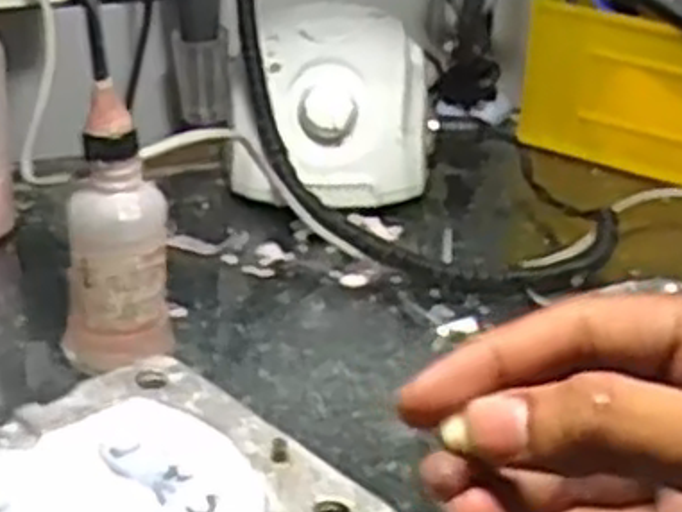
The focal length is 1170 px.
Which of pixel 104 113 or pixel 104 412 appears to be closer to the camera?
pixel 104 412

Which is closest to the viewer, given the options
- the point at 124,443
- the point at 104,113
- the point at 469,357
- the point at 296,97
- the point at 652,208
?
the point at 469,357

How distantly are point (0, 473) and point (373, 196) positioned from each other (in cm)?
28.8

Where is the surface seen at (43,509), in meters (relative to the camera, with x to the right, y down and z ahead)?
(-0.084, 0.072, 0.330)

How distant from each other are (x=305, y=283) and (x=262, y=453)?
19.2 centimetres

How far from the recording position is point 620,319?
0.926ft

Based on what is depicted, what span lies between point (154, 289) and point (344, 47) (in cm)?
21.1

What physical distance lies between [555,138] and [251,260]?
0.226 metres

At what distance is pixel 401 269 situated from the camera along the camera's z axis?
0.548 m

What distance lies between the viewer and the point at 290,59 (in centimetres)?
59.9

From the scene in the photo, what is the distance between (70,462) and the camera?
0.353 m

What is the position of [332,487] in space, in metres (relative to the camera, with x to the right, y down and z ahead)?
(-0.003, 0.068, 0.345)

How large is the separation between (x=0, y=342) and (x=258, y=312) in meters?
0.112

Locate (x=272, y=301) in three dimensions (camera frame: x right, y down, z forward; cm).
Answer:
(-3.1, 2.1, 52.7)

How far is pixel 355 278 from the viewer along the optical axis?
541mm

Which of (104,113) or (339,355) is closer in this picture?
(104,113)

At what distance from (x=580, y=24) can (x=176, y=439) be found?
393mm

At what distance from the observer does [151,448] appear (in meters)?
0.362

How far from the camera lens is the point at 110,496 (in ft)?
1.109

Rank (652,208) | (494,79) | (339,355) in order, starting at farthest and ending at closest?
(494,79)
(652,208)
(339,355)

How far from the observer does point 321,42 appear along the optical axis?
1.999 feet

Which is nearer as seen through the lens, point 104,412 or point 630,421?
point 630,421

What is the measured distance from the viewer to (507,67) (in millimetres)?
743
